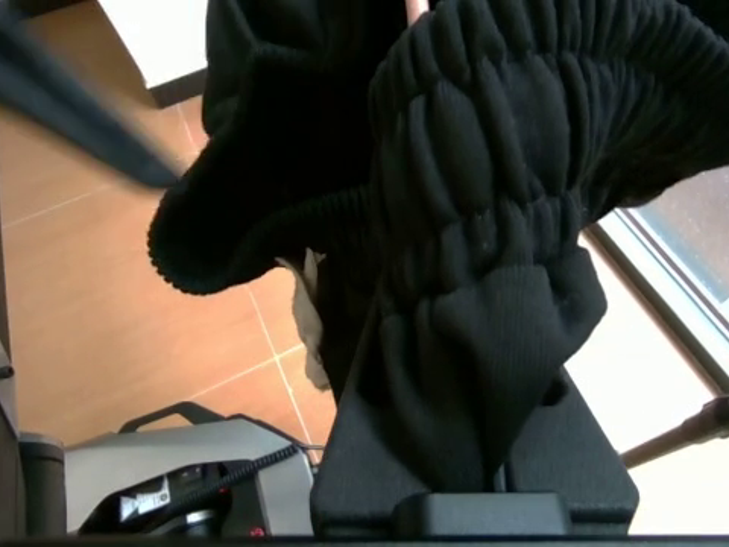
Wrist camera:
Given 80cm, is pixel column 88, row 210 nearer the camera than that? nope
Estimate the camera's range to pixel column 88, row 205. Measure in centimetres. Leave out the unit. 156
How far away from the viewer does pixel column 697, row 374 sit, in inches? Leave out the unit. 48
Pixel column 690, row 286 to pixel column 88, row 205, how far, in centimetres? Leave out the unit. 175
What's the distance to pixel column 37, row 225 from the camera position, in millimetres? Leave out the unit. 1533
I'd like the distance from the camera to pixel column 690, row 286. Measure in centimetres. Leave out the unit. 125
